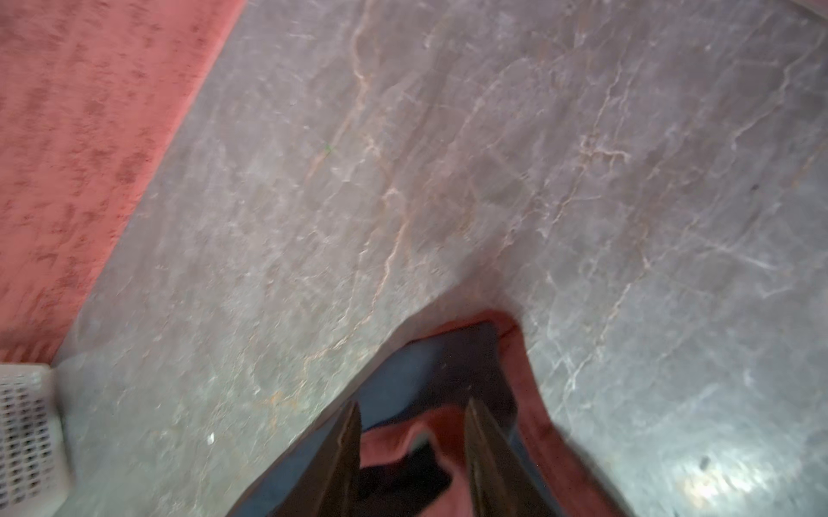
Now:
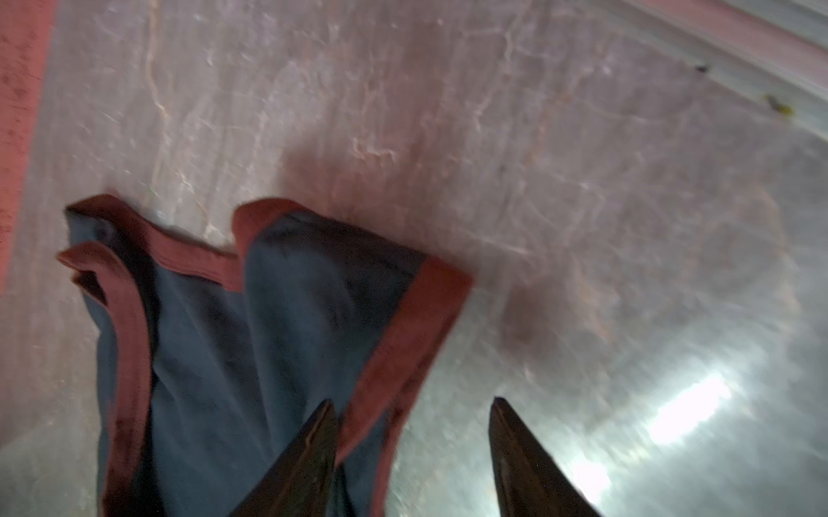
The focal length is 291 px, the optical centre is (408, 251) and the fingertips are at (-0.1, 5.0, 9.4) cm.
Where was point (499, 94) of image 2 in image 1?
[765, 121]
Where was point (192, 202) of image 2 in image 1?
[375, 165]
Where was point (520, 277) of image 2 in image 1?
[755, 288]
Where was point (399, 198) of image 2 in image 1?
[625, 196]
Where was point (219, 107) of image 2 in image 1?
[428, 86]
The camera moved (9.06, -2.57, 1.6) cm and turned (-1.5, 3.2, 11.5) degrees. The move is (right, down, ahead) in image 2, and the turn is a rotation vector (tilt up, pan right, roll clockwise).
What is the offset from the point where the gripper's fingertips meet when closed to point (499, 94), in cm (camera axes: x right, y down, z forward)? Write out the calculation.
Match in image 1: (765, 121)
Lens distortion: small
With the camera's turn undone = (765, 121) rotated by (1.5, -3.2, -11.5) degrees = (700, 56)
Parallax in x = 700 - 499 = 201 px
Pixels from centre = 700 - 408 = 292 px
Depth = (focal length · move right - pixels from centre · move ahead) / parallax = (291 · 9.06 - 292 · 1.6) / 201 = (2636.46 - 467.2) / 201 = 2169.26 / 201 = 10.8 cm
Right of the camera ≈ 3.4 cm
Down from the camera ≈ -5.5 cm
Offset = (right, down, depth) - fingertips = (3.4, -5.5, 10.8) - (-0.1, 5.0, 9.4) = (3.5, -10.5, 1.4) cm
Is that point where the fingertips would close? no
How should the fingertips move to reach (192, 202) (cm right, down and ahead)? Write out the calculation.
Match in image 1: (375, 165)
Lens distortion: small
With the camera's turn undone = (375, 165) rotated by (1.5, -3.2, -11.5) degrees = (341, 166)
Parallax in x = 341 - 192 = 149 px
Pixels from centre = 341 - 408 = -67 px
Depth = (focal length · move right - pixels from centre · move ahead) / parallax = (291 · 9.06 - (-67) · 1.6) / 149 = (2636.46 - (-107.2)) / 149 = 2743.66 / 149 = 18.4 cm
Right of the camera ≈ -13.7 cm
Down from the camera ≈ -2.9 cm
Offset = (right, down, depth) - fingertips = (-13.7, -2.9, 18.4) - (-0.1, 5.0, 9.4) = (-13.6, -7.9, 9.0) cm
Is that point where the fingertips would close? no
